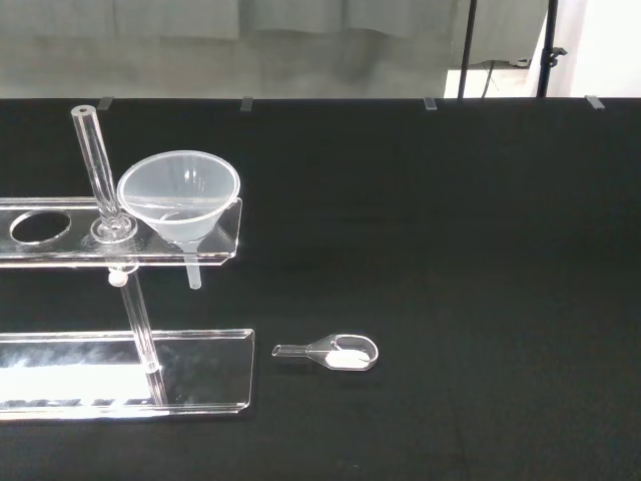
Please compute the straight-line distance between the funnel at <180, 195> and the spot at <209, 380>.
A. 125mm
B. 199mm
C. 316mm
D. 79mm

B.

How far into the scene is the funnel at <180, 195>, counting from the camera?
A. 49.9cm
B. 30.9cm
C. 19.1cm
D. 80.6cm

A.

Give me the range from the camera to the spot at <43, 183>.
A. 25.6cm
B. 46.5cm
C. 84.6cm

C.

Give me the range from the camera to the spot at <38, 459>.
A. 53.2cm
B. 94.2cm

A.

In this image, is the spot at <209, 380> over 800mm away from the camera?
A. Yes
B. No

B.

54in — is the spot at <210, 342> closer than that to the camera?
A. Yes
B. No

A.

